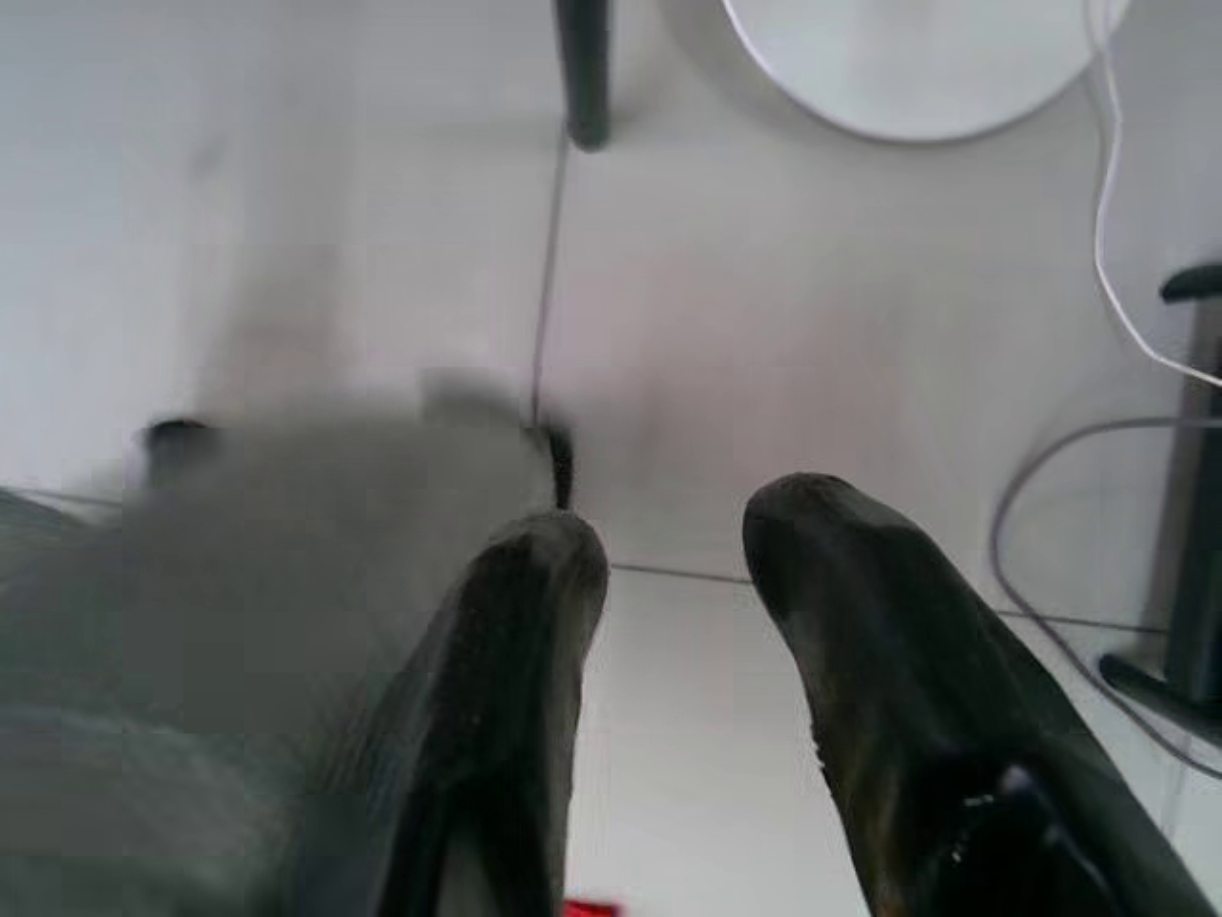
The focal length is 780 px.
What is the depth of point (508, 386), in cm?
59.5
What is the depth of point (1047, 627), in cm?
63.4
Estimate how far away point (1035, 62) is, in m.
0.587
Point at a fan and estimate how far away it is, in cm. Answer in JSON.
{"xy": [919, 58], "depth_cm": 58.1}
